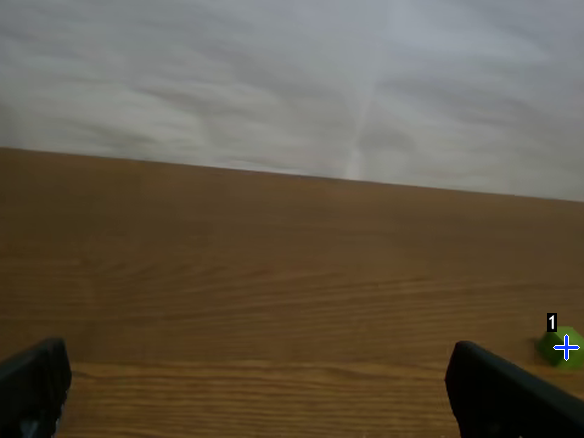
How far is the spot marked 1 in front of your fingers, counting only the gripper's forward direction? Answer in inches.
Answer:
Approx. 7.9 inches.
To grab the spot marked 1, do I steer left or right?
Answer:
Right.
